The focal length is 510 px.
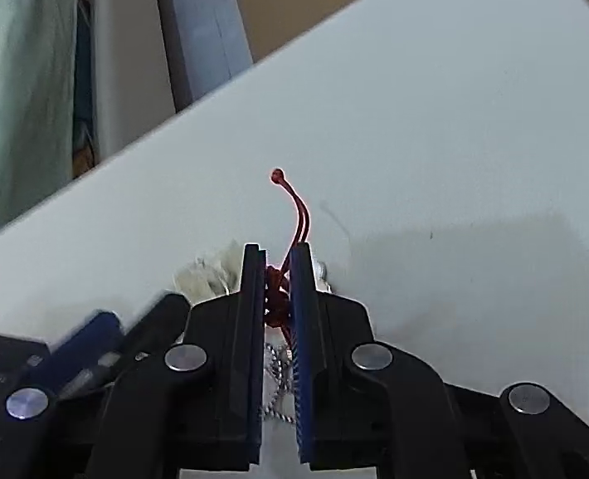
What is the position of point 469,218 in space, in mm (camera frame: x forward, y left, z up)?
(193, -69, 6)

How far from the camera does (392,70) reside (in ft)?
0.73

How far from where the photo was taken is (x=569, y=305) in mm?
166

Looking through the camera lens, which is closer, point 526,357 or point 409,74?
point 526,357

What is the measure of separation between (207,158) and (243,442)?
215 mm

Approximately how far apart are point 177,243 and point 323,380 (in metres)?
0.20

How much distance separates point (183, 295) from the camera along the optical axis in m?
0.23

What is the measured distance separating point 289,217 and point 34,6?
559 mm

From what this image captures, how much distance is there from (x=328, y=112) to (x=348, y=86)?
16mm

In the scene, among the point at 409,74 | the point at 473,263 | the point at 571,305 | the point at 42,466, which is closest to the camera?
the point at 42,466

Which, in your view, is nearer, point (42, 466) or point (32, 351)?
point (42, 466)

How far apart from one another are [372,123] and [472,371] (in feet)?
0.38

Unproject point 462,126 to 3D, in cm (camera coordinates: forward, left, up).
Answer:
(20.1, -7.0, 4.5)

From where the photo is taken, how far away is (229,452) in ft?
0.25

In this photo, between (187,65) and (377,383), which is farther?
(187,65)

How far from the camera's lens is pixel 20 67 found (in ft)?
1.66

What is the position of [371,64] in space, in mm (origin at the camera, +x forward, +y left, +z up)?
(231, -37, 82)

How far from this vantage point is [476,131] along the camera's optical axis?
19.8cm

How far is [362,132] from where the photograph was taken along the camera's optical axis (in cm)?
22.7

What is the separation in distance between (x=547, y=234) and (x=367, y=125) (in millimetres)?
95

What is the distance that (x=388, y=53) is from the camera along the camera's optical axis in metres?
0.23

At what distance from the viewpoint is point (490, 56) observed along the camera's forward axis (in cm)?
19.8

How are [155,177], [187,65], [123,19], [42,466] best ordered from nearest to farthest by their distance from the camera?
[42,466]
[155,177]
[123,19]
[187,65]
